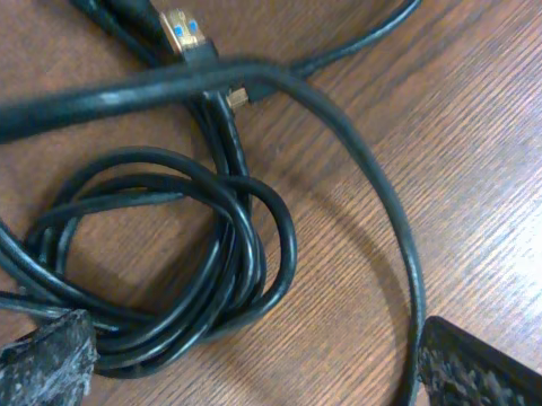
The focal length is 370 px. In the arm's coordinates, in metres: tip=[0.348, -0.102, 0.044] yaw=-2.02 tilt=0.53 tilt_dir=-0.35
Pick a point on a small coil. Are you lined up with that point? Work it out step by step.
Small coil: pixel (173, 265)
Where the gripper would land: (267, 302)
Gap right in the picture ≈ -0.040 m
Gap up in the picture ≈ 0.012 m
Picture right, in the arm's axes = (cos(yaw), sin(yaw)) = (cos(-2.02), sin(-2.02)) = (-0.434, -0.901)
Picture up, in the arm's axes = (-sin(yaw), cos(yaw)) = (0.901, -0.434)
Move = gap right × picture right + gap up × picture up = -0.040 × (-0.434, -0.901) + 0.012 × (0.901, -0.434) = (0.028, 0.031) m
Target = tip + move = (0.348, -0.102) + (0.028, 0.031) = (0.376, -0.071) m
Length of the move = √(0.028² + 0.031²) = 0.042 m
Lined up (within 0.02 m)? 0.042 ≥ 0.02, so no
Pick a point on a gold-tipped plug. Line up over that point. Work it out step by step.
Gold-tipped plug: pixel (182, 29)
Where the gripper would land: (267, 302)
Gap right in the picture ≈ -0.034 m
Gap up in the picture ≈ 0.102 m
Picture right, in the arm's axes = (cos(yaw), sin(yaw)) = (cos(-2.02), sin(-2.02)) = (-0.434, -0.901)
Picture up, in the arm's axes = (-sin(yaw), cos(yaw)) = (0.901, -0.434)
Move = gap right × picture right + gap up × picture up = -0.034 × (-0.434, -0.901) + 0.102 × (0.901, -0.434) = (0.107, -0.014) m
Target = tip + move = (0.348, -0.102) + (0.107, -0.014) = (0.455, -0.116) m
Length of the move = √(0.107² + (-0.014)²) = 0.108 m
Lined up before moving (within 0.02 m)? 0.108 ≥ 0.02, so no
